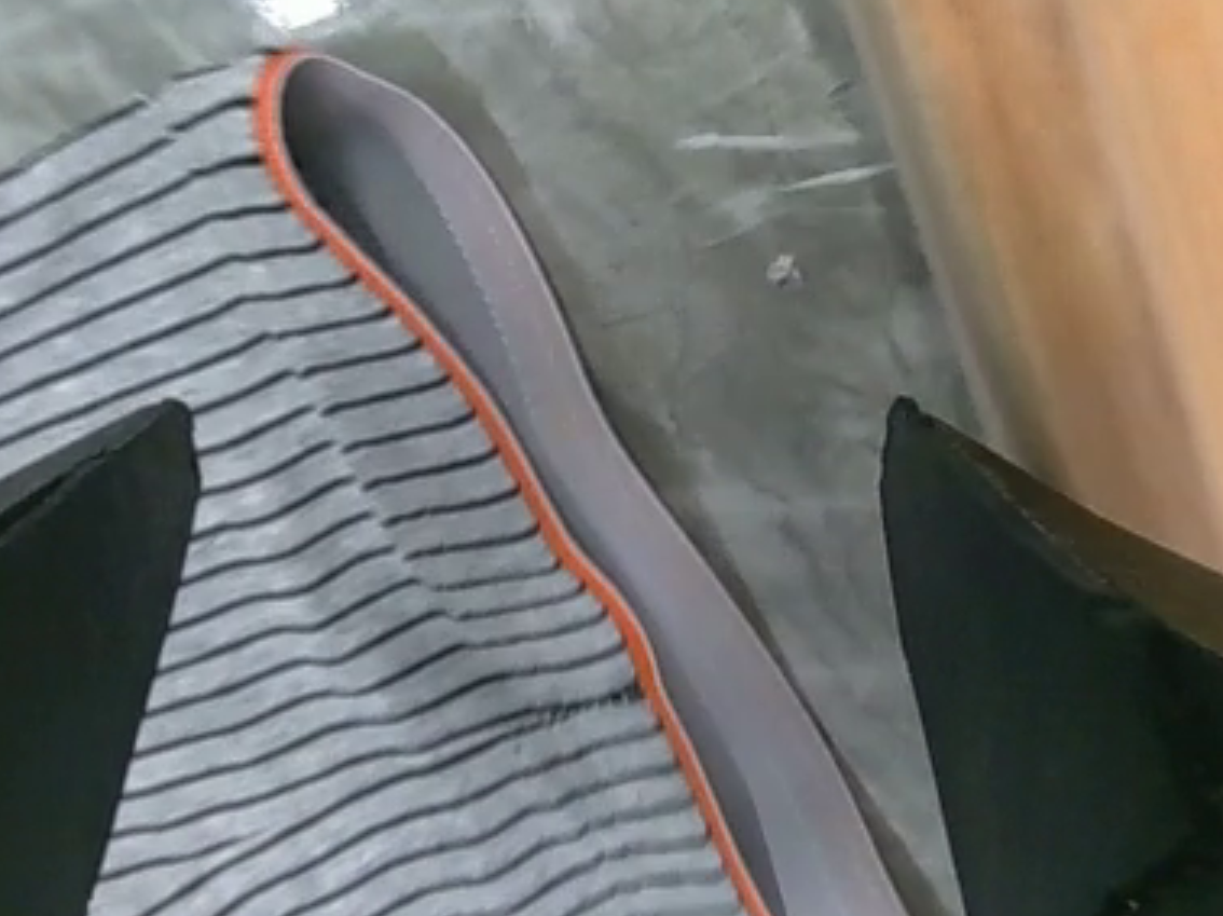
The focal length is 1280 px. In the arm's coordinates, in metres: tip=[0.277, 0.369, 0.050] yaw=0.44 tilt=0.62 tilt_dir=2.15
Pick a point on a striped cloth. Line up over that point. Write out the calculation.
Striped cloth: pixel (409, 833)
Where the gripper would land: (565, 344)
Gap right in the image ≈ -0.026 m
Gap up in the image ≈ -0.086 m
Image right, in the arm's axes = (cos(yaw), sin(yaw)) = (cos(0.44), sin(0.44)) = (0.905, 0.426)
Image up, in the arm's axes = (-sin(yaw), cos(yaw)) = (-0.426, 0.905)
Move = gap right × image right + gap up × image up = -0.026 × (0.905, 0.426) + (-0.086) × (-0.426, 0.905) = (0.013, -0.089) m
Target = tip + move = (0.277, 0.369) + (0.013, -0.089) = (0.290, 0.280) m
Length of the move = √(0.013² + (-0.089)²) = 0.090 m
Lined up already (within 0.02 m)? 0.090 ≥ 0.02, so no
